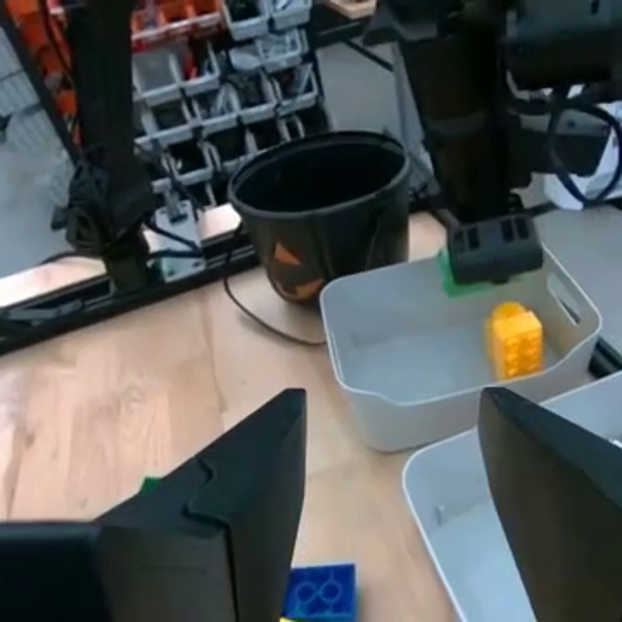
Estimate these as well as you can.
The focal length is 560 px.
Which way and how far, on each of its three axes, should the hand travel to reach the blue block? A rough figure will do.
2 centimetres left; 22 centimetres down; 17 centimetres forward
